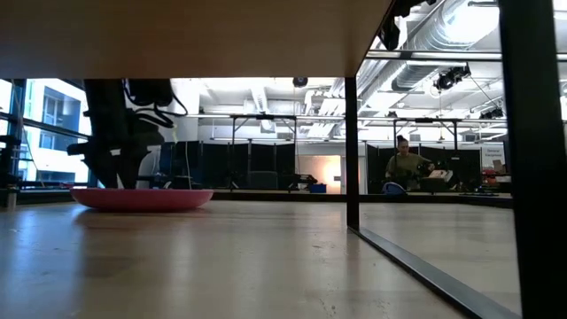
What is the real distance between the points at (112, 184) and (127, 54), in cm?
22.2
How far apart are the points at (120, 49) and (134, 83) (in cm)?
5.6
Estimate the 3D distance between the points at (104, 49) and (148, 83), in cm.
7.9
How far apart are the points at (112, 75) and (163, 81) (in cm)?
7.8
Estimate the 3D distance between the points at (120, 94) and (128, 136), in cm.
9.4
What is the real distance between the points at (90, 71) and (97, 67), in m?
0.01
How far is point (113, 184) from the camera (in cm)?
50.7
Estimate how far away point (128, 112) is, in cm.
49.4
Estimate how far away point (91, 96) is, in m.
0.46
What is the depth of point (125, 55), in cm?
47.3
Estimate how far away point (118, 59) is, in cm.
46.6
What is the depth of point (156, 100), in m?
0.52
